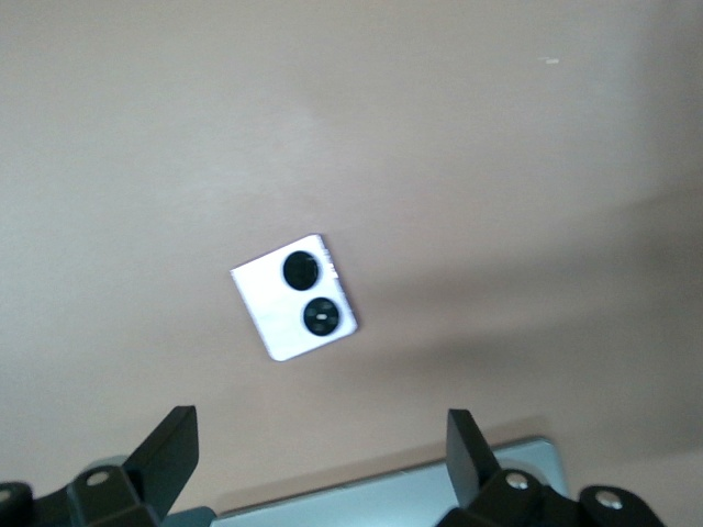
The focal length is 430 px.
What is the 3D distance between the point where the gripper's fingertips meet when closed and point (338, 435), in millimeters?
218

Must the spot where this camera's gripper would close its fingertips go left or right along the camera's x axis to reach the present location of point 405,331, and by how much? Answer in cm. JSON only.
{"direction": "right", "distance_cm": 5.3}

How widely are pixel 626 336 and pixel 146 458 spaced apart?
1.182 feet

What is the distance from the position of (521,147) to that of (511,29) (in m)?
0.09

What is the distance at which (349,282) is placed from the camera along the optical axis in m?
0.35

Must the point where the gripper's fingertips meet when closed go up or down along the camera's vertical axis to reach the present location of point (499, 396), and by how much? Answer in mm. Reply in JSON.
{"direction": "down", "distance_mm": 50}

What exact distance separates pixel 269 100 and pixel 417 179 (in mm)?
134

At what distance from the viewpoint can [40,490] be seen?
0.38 meters

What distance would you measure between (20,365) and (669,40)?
0.59 m

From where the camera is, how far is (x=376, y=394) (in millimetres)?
358

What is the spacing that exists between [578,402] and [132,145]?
1.396 feet

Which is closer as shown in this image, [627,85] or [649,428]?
[627,85]

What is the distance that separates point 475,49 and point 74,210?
0.35 meters

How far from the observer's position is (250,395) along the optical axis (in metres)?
0.36

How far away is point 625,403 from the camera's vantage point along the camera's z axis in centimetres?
35.0

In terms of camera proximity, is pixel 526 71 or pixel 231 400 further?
pixel 231 400

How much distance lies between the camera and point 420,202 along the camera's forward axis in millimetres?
339

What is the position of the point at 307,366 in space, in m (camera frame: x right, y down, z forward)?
(-0.040, 0.085, 0.358)

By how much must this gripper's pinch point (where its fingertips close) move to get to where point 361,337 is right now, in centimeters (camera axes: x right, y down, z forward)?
(1.7, 0.0, 19.0)

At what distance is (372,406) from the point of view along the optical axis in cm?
35.9

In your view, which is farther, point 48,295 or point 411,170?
point 48,295

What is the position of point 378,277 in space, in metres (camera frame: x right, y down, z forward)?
(0.020, 0.010, 0.347)

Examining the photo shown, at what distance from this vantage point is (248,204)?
346 mm

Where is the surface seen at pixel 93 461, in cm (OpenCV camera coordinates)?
(-23.3, 17.6, 37.7)

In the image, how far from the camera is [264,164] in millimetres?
342
